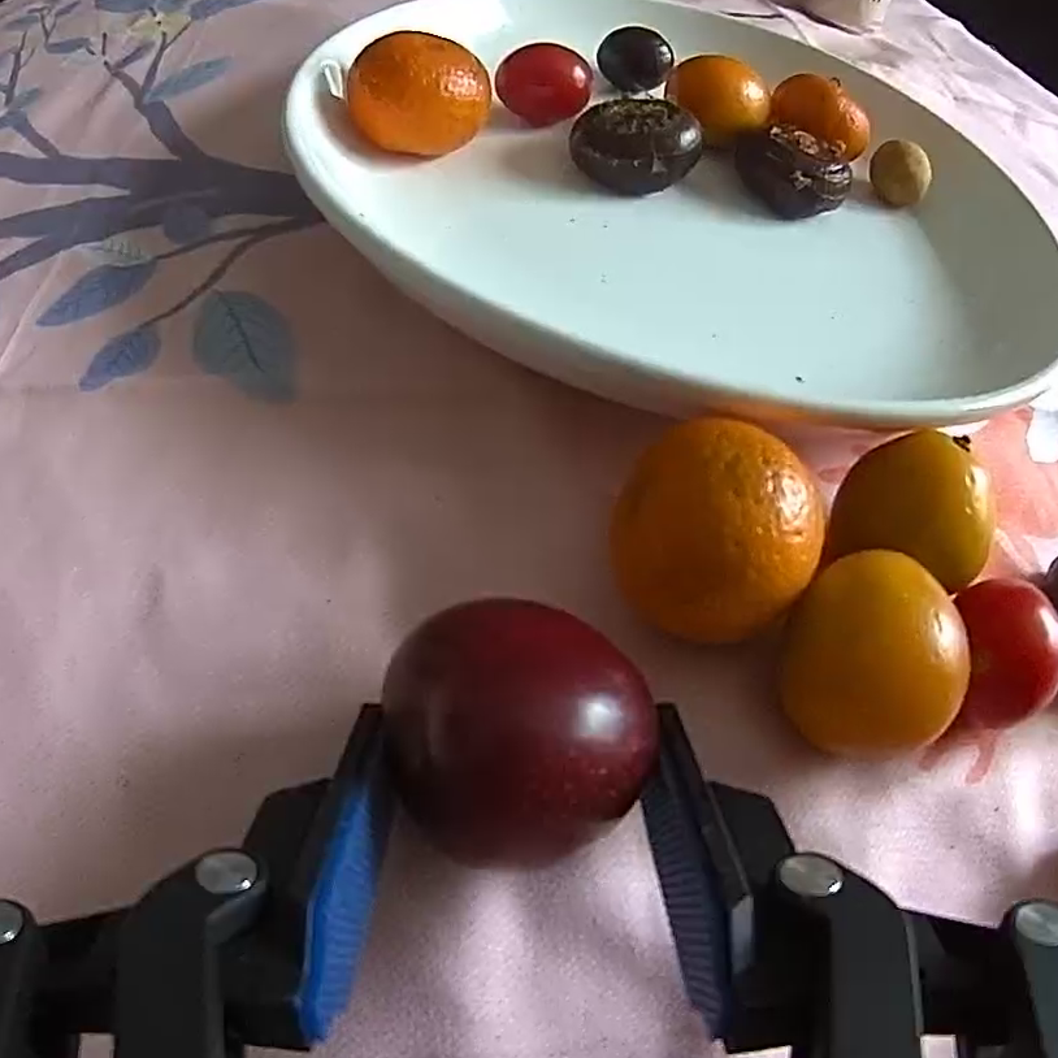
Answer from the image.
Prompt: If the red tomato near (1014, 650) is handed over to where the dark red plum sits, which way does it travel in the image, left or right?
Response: left

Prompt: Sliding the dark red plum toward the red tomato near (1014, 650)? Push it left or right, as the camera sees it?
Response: right

